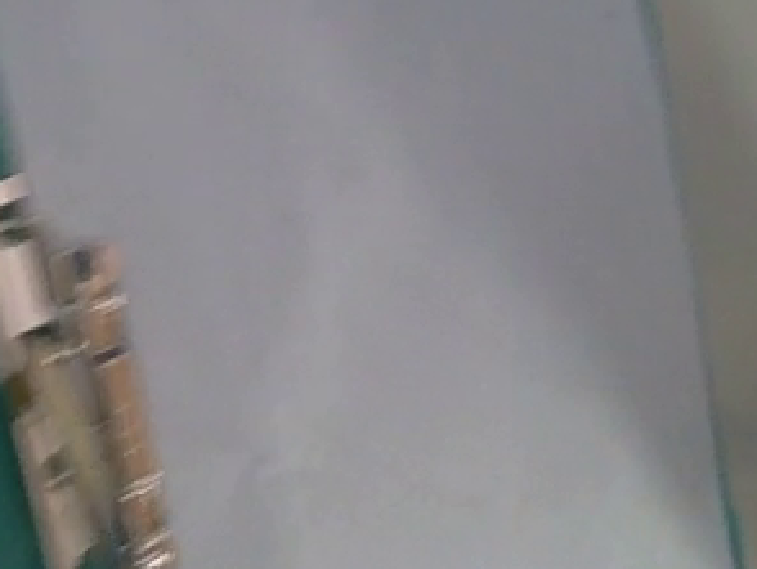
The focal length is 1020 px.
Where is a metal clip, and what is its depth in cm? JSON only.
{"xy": [50, 302], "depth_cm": 19.5}
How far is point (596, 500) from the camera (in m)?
0.293
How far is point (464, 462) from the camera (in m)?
0.261
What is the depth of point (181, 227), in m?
0.214
